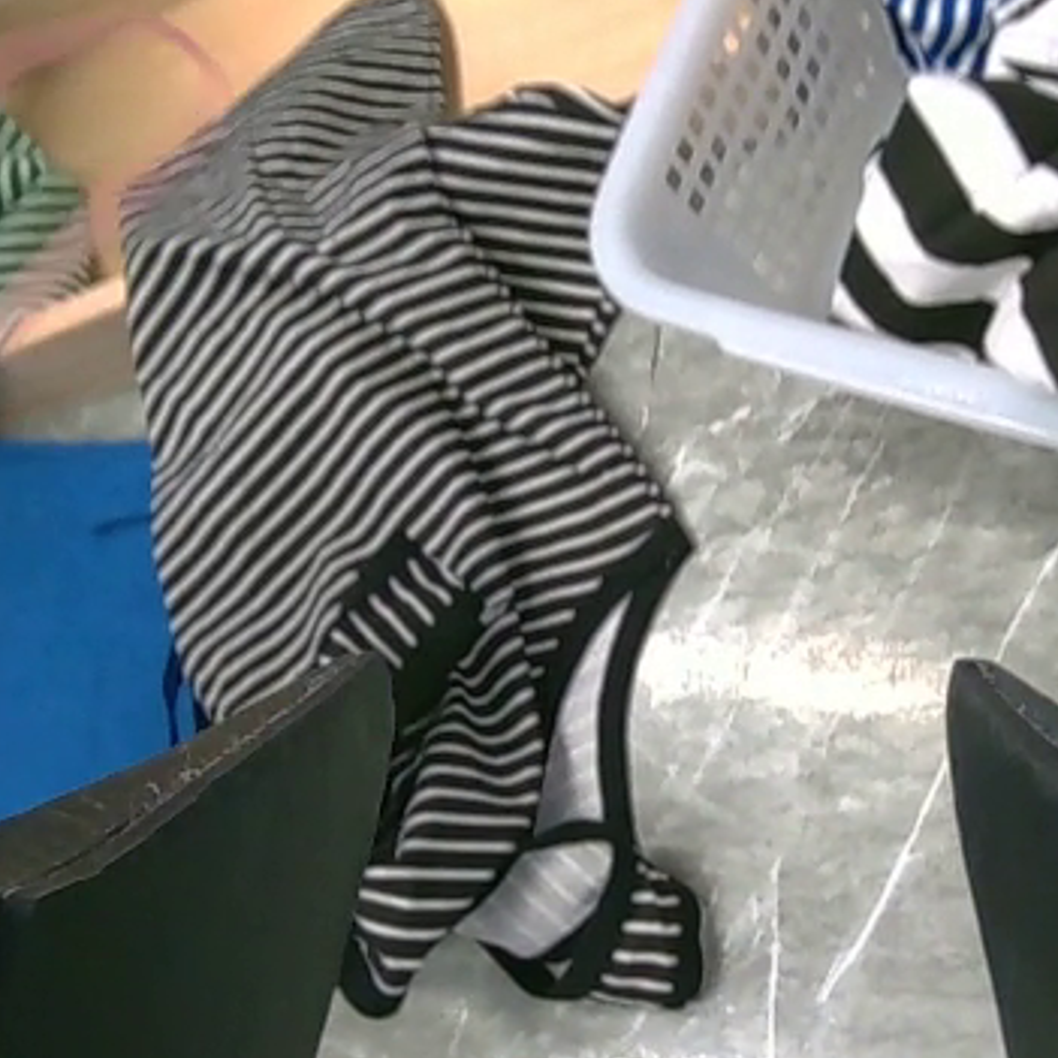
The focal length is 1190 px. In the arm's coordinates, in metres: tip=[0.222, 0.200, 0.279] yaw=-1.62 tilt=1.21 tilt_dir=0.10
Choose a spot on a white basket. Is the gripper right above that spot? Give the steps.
White basket: pixel (724, 209)
Where the gripper would land: (1011, 826)
Error right in the picture ≈ -0.071 m
Error up in the picture ≈ 0.206 m
Picture right, in the arm's axes = (cos(yaw), sin(yaw)) = (cos(-1.62), sin(-1.62)) = (-0.049, -0.999)
Picture up, in the arm's axes = (-sin(yaw), cos(yaw)) = (0.999, -0.049)
Move = error right × picture right + error up × picture up = -0.071 × (-0.049, -0.999) + 0.206 × (0.999, -0.049) = (0.209, 0.061) m
Target = tip + move = (0.222, 0.200) + (0.209, 0.061) = (0.431, 0.261) m
Distance to move = √(0.209² + 0.061²) = 0.218 m
Lined up (within 0.02 m)? 0.218 ≥ 0.02, so no
